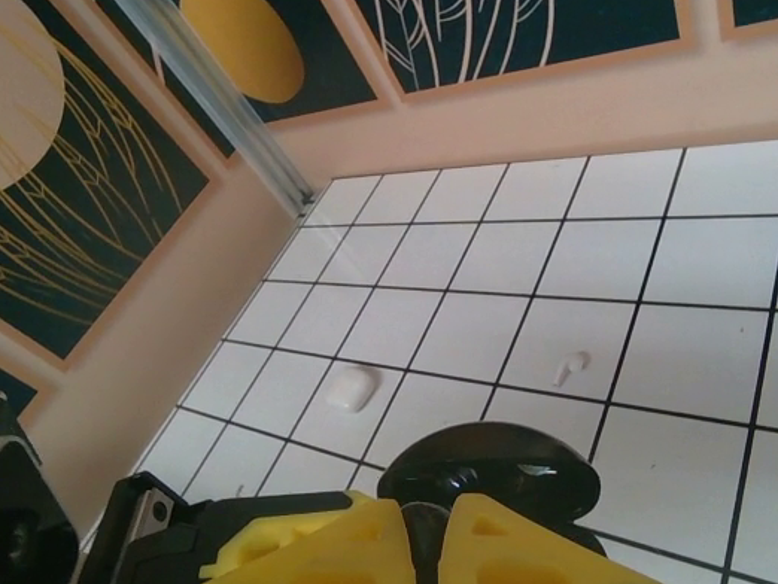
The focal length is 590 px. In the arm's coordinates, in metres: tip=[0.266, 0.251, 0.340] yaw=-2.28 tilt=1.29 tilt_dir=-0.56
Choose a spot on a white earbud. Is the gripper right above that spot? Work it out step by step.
White earbud: pixel (574, 365)
Where the gripper would land: below the image
Error right in the image ≈ -0.013 m
Error up in the image ≈ 0.281 m
Image right, in the arm's axes = (cos(yaw), sin(yaw)) = (cos(-2.28), sin(-2.28)) = (-0.651, -0.759)
Image up, in the arm's axes = (-sin(yaw), cos(yaw)) = (0.759, -0.651)
Move = error right · image right + error up · image up = -0.013 · (-0.651, -0.759) + 0.281 · (0.759, -0.651) = (0.222, -0.173) m
New position = tip + move = (0.266, 0.251) + (0.222, -0.173) = (0.488, 0.078) m
Distance to move = √(0.222² + (-0.173)²) = 0.281 m
Lined up (within 0.02 m)? 0.281 ≥ 0.02, so no
